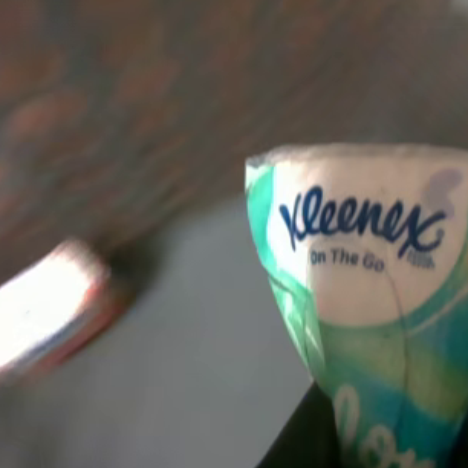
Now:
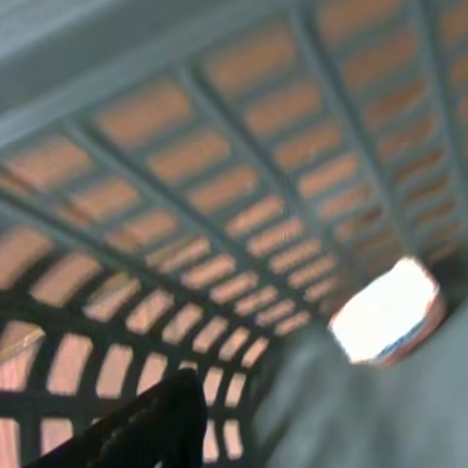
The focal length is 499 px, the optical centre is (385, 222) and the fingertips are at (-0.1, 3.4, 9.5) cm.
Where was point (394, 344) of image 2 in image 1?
[45, 344]
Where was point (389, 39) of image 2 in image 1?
out of view
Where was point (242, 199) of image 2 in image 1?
out of view
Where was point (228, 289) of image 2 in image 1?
out of view
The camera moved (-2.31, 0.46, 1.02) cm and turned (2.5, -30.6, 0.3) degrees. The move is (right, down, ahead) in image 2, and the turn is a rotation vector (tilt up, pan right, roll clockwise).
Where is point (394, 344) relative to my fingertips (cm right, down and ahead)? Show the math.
Match in image 1: (45, 344)
Lens distortion: too large to triangulate
Depth ≈ 24.6 cm
Right of the camera = (x − centre x) × depth ÷ focal length = (394 − 385) × 24.6 ÷ 499 = 0.4 cm
Down from the camera = (y − centre y) × depth ÷ focal length = (344 − 222) × 24.6 ÷ 499 = 6.0 cm
Offset = (right, down, depth) − fingertips = (0.4, 6.0, 24.6) − (-0.1, 3.4, 9.5) = (0.5, 2.6, 15.1) cm
Would closing now pinch that exact spot? no
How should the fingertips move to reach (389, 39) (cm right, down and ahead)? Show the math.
Match in image 1: out of view, so can't triangulate
Depth ≈ 16.1 cm
Right of the camera = (x − centre x) × depth ÷ focal length = (389 − 385) × 16.1 ÷ 499 = 0.1 cm
Down from the camera = (y − centre y) × depth ÷ focal length = (39 − 222) × 16.1 ÷ 499 = -5.9 cm
Offset = (right, down, depth) − fingertips = (0.1, -5.9, 16.1) − (-0.1, 3.4, 9.5) = (0.2, -9.3, 6.6) cm
Would closing now pinch that exact spot? no
